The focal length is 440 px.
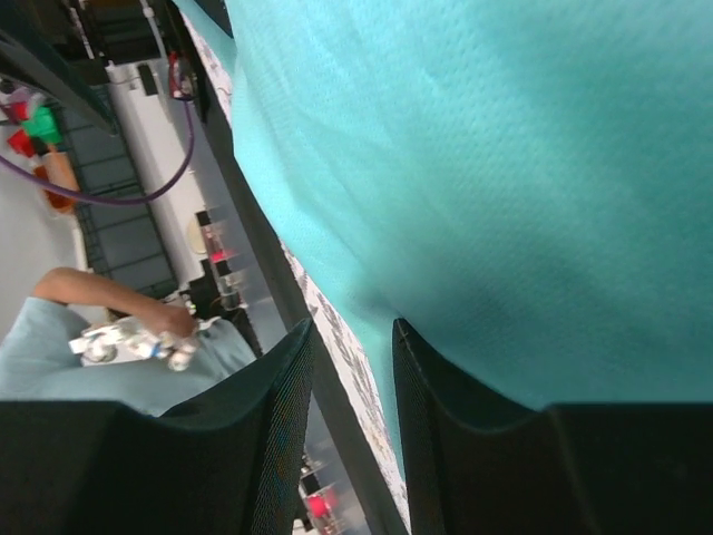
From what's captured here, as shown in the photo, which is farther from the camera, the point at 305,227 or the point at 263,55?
the point at 305,227

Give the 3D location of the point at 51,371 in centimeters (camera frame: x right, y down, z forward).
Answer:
(-62.7, 20.4, 88.9)

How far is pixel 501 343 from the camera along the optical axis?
10.0 cm

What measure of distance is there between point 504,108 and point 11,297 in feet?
8.37

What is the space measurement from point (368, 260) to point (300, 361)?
0.04 metres

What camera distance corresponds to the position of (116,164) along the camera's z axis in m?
2.29

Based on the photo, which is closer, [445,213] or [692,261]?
[692,261]

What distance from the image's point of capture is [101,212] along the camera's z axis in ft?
7.27

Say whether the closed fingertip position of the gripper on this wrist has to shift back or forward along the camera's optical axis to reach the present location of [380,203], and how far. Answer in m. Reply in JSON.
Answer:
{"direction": "back", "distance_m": 0.037}

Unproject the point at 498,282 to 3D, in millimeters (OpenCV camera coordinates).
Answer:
(29, 2, 90)

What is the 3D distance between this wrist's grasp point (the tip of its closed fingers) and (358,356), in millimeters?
80

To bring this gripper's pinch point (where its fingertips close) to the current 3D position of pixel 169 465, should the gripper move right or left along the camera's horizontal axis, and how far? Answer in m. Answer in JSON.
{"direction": "left", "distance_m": 0.017}

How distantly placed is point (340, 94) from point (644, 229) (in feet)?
0.24

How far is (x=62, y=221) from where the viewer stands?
2.19 m

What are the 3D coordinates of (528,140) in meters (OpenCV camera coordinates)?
(0.028, -0.021, 0.071)

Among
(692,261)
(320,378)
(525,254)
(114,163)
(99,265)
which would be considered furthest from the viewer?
(114,163)

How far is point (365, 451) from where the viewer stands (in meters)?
0.29

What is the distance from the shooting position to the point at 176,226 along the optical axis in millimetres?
2309

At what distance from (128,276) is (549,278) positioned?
7.816 ft

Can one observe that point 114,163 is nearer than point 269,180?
No

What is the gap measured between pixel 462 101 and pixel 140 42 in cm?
42.2

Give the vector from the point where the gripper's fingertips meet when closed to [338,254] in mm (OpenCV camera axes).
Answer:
(-5, -25, 3)

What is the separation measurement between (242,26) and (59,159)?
2.54 meters

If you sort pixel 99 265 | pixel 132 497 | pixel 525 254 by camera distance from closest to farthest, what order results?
pixel 132 497 < pixel 525 254 < pixel 99 265

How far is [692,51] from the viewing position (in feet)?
0.16

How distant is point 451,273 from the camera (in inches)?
4.03

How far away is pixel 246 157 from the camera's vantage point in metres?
0.18
